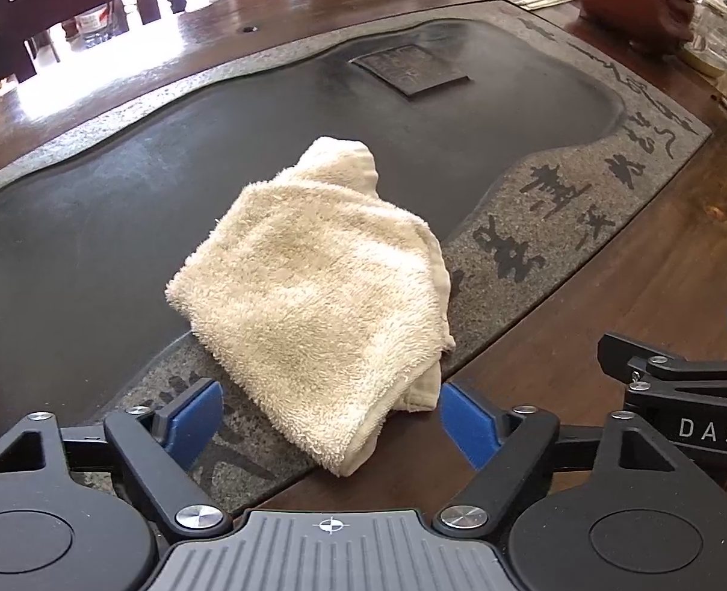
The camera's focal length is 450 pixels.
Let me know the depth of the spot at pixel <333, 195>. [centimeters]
about 24.6 centimeters
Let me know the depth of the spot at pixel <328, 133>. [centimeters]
about 36.5 centimeters
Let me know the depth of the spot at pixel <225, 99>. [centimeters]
about 39.2 centimeters
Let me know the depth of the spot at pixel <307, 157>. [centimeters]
about 28.0 centimeters
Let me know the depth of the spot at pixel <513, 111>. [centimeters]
about 40.3 centimeters
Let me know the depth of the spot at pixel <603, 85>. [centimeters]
about 45.9 centimeters
